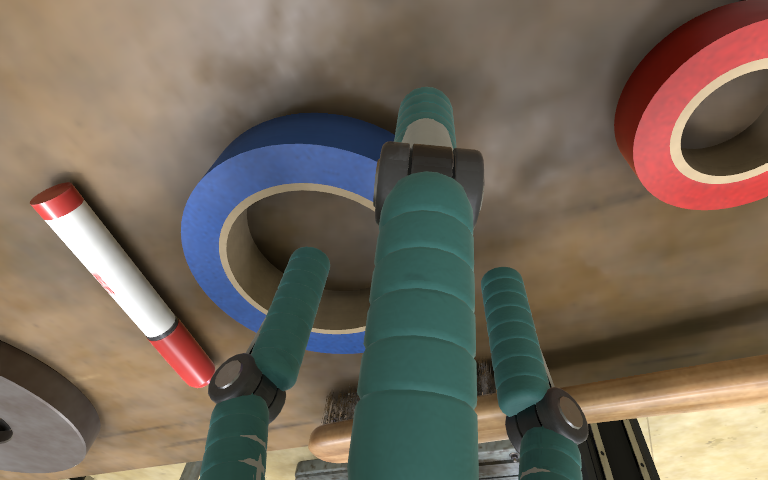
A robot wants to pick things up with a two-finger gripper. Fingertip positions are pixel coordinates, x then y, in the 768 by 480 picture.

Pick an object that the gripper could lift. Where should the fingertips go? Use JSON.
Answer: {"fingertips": [[121, 319], [208, 304]]}

